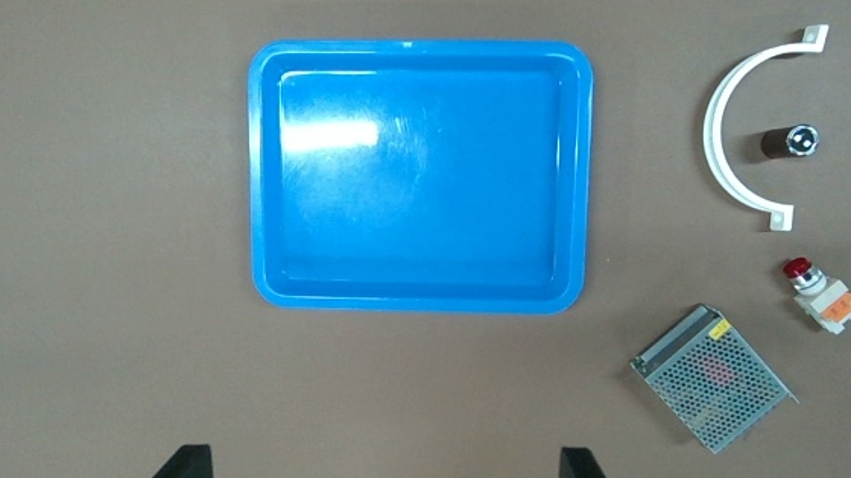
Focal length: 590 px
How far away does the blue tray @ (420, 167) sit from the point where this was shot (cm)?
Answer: 60.5 centimetres.
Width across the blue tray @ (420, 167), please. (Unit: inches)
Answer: Somewhere near 13.0 inches.
